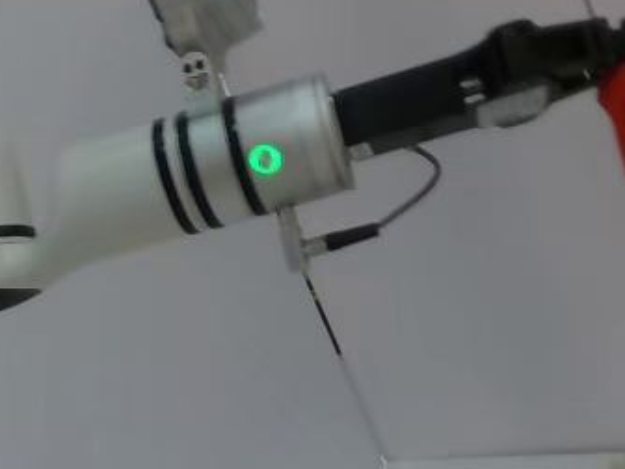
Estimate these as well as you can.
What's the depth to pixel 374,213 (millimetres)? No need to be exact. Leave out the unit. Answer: 929
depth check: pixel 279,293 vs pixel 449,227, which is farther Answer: pixel 279,293
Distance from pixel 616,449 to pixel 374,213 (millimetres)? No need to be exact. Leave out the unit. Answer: 264
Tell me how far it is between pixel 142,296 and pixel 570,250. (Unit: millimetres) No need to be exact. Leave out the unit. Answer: 372
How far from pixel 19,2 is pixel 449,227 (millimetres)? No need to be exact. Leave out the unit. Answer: 409
